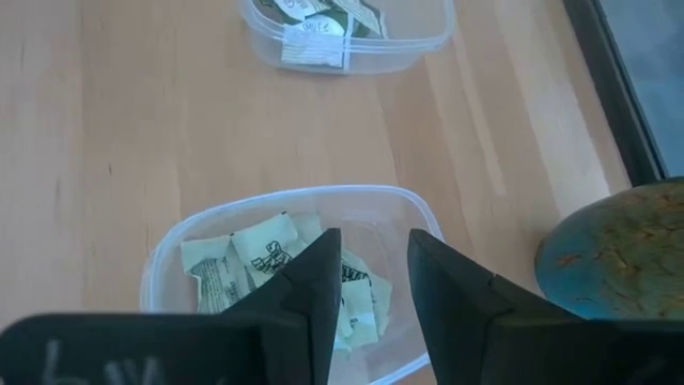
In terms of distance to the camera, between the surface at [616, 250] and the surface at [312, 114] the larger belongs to the surface at [312, 114].
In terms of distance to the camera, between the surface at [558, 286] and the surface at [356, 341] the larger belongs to the surface at [558, 286].
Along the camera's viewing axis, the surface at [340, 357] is 7.9 inches out.
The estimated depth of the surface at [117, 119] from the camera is 7.8 inches.
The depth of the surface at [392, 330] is 8.4 inches.
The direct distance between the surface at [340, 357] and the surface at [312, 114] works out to 6.1 inches.
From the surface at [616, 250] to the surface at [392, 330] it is 5.2 inches.
